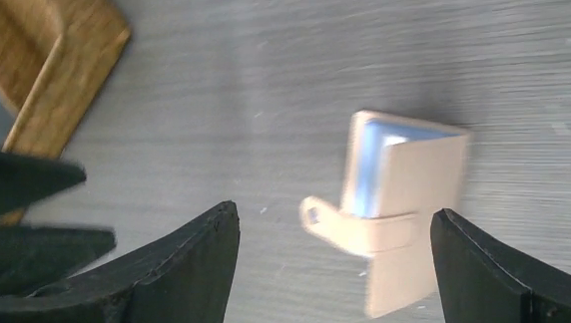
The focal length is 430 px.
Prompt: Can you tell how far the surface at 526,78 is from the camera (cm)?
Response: Close to 24.2 centimetres.

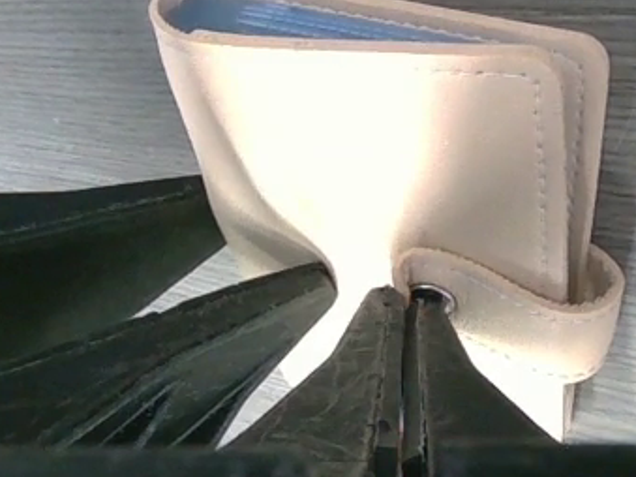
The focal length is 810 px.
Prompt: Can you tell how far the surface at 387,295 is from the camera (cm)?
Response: Close to 13.7 centimetres.

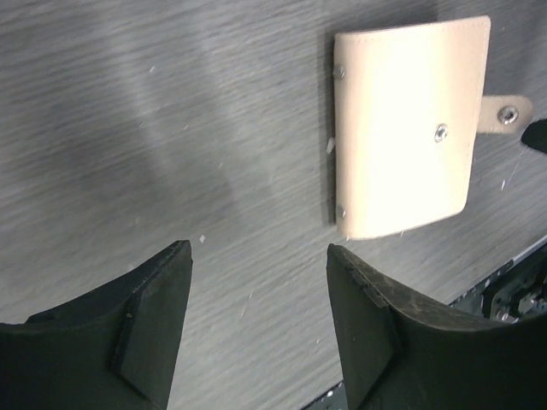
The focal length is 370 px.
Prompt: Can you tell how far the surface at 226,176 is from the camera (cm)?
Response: Close to 17.1 centimetres.

